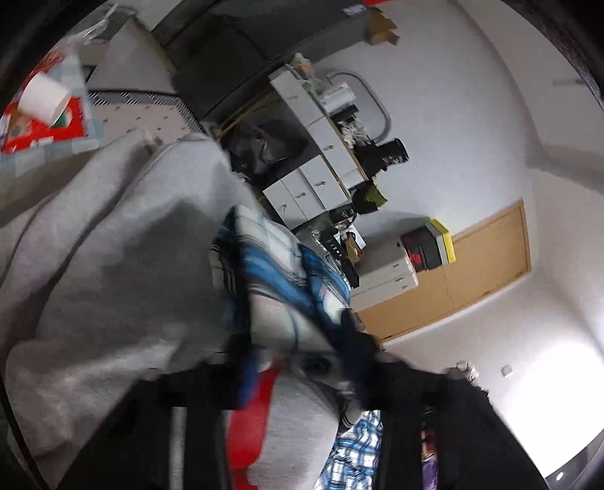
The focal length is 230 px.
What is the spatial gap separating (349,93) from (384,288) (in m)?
1.334

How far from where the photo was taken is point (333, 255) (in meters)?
1.297

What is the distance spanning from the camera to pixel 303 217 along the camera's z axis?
5.024ft

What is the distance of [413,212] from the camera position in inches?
70.48

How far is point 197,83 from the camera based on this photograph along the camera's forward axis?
1.238 metres

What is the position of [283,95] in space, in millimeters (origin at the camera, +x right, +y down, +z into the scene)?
(-117, -943, 1225)

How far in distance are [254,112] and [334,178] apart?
0.835 m

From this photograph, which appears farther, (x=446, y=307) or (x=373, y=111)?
(x=446, y=307)

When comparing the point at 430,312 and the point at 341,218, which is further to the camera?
the point at 430,312

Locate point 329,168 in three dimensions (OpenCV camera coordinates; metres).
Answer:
(0.167, -0.478, 1.368)

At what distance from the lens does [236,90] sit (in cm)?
124.4

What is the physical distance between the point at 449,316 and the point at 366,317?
969 mm

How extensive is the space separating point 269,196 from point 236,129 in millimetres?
578

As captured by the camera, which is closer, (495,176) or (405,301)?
(495,176)

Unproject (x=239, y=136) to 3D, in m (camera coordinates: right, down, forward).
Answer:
(-0.447, -0.784, 1.492)

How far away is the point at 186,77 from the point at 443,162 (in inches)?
84.19

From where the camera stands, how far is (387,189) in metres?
1.772

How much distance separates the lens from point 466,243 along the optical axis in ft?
5.793

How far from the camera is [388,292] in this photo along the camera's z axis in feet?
5.084

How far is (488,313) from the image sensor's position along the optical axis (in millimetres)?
1762

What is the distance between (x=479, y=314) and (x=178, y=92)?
342.2cm
